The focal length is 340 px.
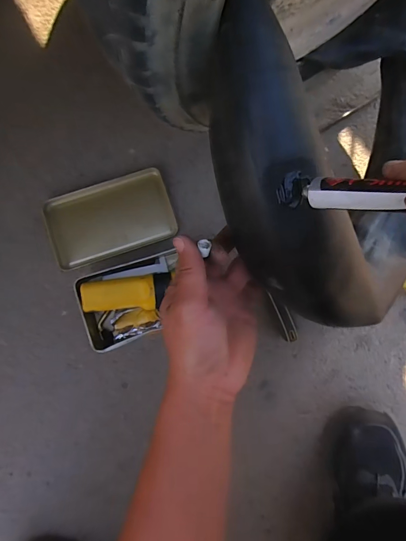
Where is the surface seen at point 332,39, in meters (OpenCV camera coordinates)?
(0.142, -0.254, 0.375)

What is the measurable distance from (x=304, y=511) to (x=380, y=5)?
626 mm

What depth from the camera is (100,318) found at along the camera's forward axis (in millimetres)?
468

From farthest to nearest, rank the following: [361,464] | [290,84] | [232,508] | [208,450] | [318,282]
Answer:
[232,508]
[361,464]
[318,282]
[208,450]
[290,84]

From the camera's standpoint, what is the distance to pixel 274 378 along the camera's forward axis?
478 millimetres

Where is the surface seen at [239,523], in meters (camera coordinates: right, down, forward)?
(0.050, 0.350, 0.470)

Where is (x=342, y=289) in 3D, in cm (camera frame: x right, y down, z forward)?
(11.7, 1.6, 28.6)

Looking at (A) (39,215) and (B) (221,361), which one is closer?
(B) (221,361)

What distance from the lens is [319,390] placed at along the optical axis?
0.478 m

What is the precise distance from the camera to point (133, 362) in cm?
47.6

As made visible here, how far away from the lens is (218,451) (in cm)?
24.5

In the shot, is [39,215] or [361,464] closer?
[361,464]

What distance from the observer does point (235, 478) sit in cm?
46.8

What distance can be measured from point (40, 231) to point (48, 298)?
9.5 centimetres

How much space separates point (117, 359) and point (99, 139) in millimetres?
320

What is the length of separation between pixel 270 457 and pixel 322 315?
268mm

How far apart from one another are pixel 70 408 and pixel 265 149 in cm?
44.1

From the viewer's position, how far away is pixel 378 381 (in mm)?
477

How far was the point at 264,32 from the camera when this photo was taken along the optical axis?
199 millimetres

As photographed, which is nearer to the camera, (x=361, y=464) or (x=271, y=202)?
(x=271, y=202)

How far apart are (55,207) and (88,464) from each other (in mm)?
364

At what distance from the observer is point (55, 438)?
0.478 m

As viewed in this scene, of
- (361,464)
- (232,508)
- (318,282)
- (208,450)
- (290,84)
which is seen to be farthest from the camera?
(232,508)
